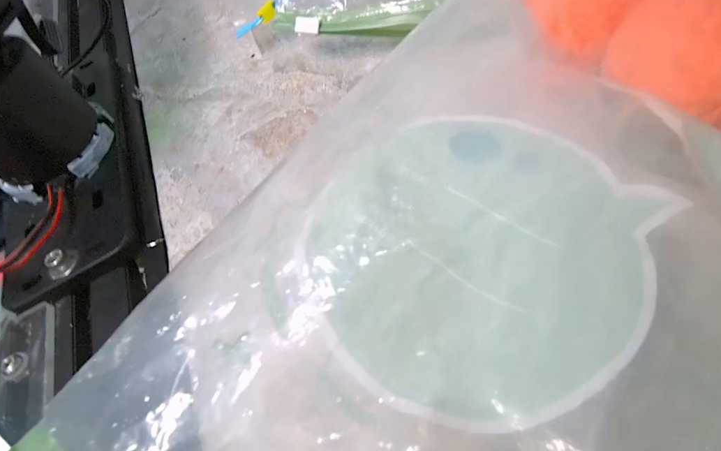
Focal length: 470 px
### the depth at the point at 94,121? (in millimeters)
318 mm.

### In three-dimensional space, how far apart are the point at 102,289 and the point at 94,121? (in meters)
0.105 m.

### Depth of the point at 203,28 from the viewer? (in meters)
0.387 m.

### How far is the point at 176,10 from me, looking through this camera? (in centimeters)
41.6 cm.

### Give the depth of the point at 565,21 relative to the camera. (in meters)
0.200 m.

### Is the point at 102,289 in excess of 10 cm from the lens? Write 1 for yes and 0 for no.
1

